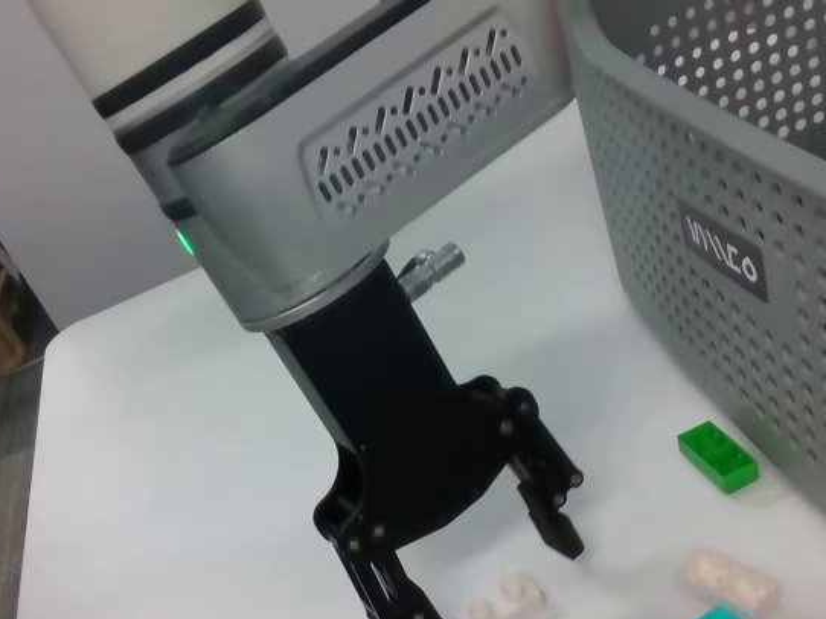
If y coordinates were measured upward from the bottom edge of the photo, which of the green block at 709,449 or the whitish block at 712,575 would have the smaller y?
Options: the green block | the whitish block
the whitish block
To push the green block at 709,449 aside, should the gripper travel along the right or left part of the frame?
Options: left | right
right
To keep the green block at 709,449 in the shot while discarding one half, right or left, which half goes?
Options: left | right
left
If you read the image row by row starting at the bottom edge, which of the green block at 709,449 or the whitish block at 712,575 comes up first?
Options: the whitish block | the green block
the whitish block
